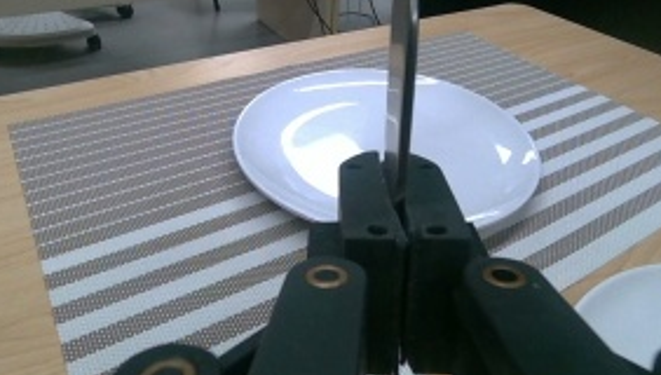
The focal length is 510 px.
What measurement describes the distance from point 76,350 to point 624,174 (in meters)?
0.35

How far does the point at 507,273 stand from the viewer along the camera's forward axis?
7.3 cm

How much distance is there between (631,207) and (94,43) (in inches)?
75.11

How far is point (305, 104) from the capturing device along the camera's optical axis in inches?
15.10

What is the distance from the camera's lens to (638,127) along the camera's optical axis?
1.329ft

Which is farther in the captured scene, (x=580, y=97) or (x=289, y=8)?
(x=289, y=8)

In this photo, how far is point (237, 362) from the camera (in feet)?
0.21

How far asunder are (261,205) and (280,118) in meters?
0.09

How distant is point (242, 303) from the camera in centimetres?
24.4

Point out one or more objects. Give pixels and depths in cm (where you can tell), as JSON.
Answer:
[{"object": "round white plate", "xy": [329, 134], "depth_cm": 36.0}, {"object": "grey striped placemat", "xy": [127, 202], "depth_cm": 29.8}, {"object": "flat steel table knife", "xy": [404, 38]}]

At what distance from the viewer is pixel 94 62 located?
1756 mm

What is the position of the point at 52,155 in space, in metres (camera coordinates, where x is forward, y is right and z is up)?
(0.330, -0.181, 0.021)

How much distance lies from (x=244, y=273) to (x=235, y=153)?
0.274ft

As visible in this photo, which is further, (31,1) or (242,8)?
(242,8)

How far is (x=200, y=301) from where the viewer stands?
9.59 inches

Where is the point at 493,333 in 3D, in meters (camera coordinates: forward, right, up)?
(0.061, 0.019, -0.017)

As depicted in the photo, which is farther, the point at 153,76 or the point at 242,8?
the point at 242,8

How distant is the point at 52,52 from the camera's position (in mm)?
1787
